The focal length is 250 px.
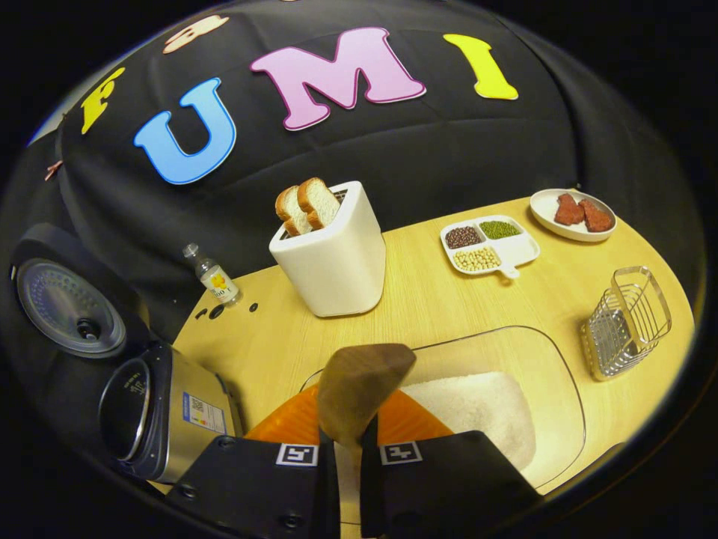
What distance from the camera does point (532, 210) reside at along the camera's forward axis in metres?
0.37

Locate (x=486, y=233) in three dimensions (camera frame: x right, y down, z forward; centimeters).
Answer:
(23.8, -7.7, 39.7)

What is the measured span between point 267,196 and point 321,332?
0.41 metres

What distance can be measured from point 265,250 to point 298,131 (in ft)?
1.23

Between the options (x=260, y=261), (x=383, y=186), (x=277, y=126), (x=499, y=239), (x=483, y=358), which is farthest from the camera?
(x=260, y=261)

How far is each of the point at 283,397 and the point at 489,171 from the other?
2.436 ft

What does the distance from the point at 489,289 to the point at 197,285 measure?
832 mm

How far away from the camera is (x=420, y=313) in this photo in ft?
1.08

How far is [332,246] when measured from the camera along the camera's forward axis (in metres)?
0.29

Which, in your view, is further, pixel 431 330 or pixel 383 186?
pixel 383 186

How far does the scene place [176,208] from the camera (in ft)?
1.68

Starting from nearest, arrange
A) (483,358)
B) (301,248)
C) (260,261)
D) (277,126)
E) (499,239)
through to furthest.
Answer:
(483,358) → (301,248) → (499,239) → (277,126) → (260,261)

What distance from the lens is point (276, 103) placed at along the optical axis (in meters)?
0.40

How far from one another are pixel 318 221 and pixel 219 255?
0.48 metres

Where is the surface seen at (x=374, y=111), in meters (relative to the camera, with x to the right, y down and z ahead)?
(0.042, -0.414, 0.438)

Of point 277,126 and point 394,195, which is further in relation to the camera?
point 394,195

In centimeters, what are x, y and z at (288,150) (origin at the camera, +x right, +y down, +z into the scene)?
(-16.1, -31.7, 48.1)

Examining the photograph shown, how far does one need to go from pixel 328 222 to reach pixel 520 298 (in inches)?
11.41

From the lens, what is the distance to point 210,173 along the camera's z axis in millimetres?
477

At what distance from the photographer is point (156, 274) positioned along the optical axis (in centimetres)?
62.3

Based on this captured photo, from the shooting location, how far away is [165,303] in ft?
2.31

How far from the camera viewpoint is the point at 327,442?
69mm
